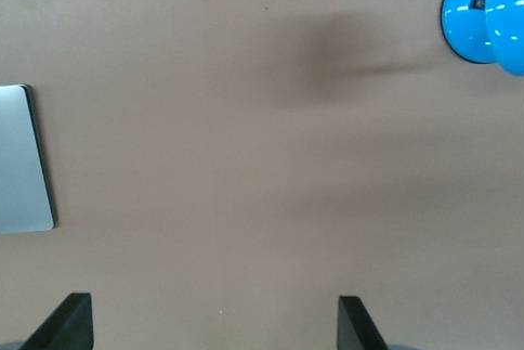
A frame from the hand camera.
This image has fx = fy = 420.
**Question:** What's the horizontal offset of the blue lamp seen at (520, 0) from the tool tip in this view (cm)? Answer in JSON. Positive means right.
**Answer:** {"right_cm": 24.0}

